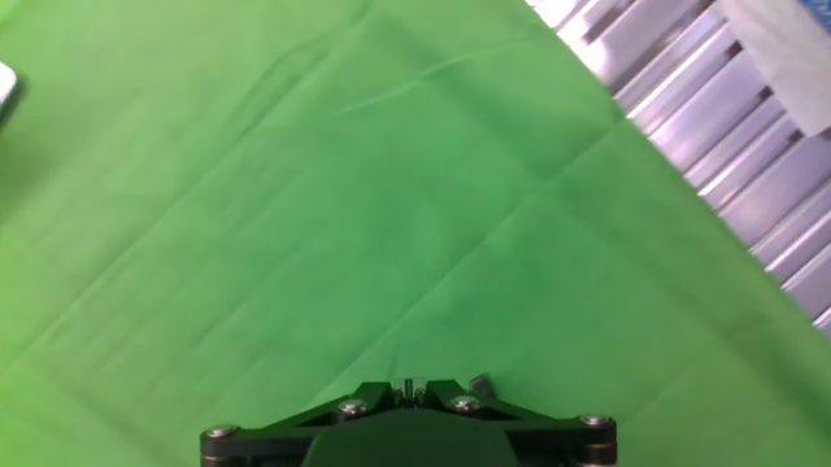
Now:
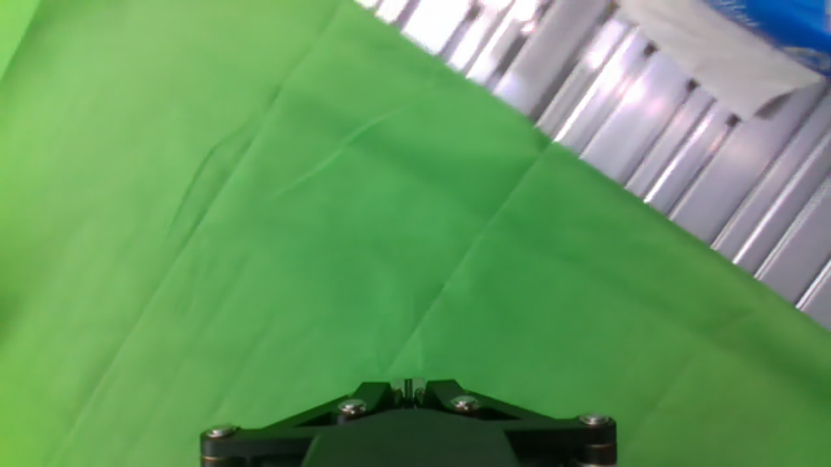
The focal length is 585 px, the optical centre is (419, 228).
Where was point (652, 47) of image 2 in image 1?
[739, 46]
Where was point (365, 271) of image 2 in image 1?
[413, 207]
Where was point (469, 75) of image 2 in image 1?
[559, 35]
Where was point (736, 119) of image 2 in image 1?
[799, 136]
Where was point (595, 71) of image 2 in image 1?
[680, 58]
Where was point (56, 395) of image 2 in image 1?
[71, 268]
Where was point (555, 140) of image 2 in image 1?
[628, 116]
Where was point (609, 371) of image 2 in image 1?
[626, 351]
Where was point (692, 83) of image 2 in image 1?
[767, 91]
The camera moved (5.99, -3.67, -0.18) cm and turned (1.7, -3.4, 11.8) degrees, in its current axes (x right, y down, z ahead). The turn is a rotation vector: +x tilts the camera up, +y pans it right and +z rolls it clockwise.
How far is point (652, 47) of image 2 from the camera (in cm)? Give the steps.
In image 1: (739, 46)
Lens distortion: small
Without the rotation = (739, 46) rotated by (-1.7, 3.4, -11.8) degrees = (738, -7)
Parallax in x = 738 - 652 = 86 px
Pixels from centre = 738 - 419 = 319 px
Depth = (focal length * move right - pixels from centre * move ahead) / parallax = (585 * 5.99 - 319 * (-0.18)) / 86 = (3504.15 - (-57.42)) / 86 = 3561.57 / 86 = 41.4 cm
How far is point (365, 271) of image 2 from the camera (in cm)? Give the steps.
In image 1: (413, 207)
Lens distortion: small
Without the rotation = (413, 207) rotated by (-1.7, 3.4, -11.8) degrees = (445, 222)
Parallax in x = 445 - 365 = 80 px
Pixels from centre = 445 - 419 = 26 px
Depth = (focal length * move right - pixels from centre * move ahead) / parallax = (585 * 5.99 - 26 * (-0.18)) / 80 = (3504.15 - (-4.68)) / 80 = 3508.83 / 80 = 43.9 cm
